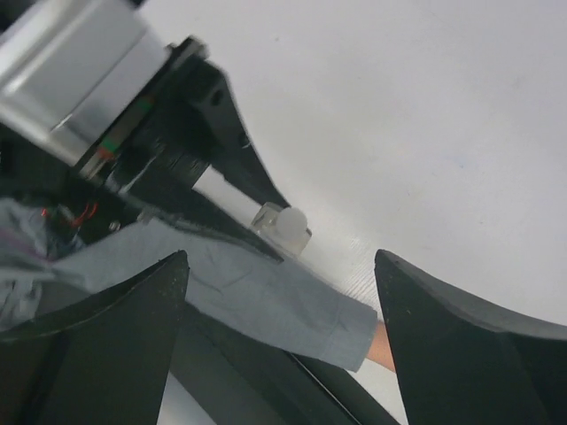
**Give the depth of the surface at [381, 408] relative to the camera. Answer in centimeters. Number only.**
43.4

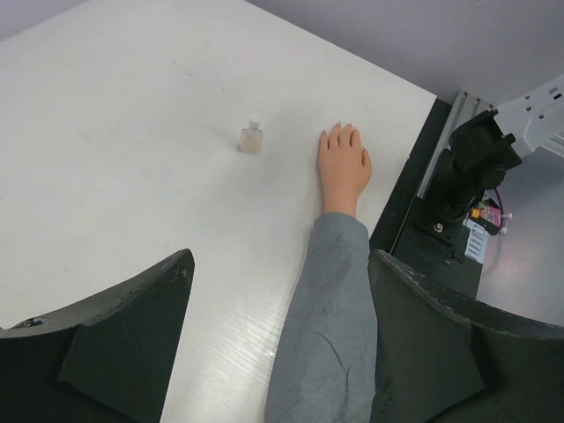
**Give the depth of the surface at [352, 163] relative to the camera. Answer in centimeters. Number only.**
52.9

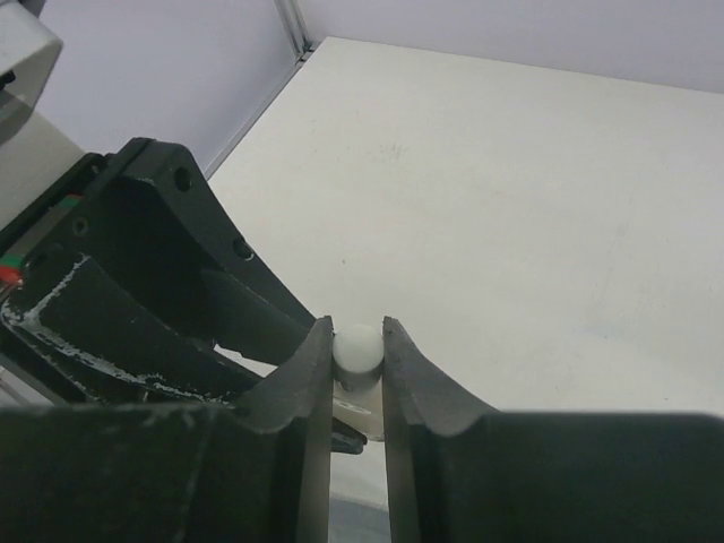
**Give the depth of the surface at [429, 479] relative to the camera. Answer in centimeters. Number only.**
5.1

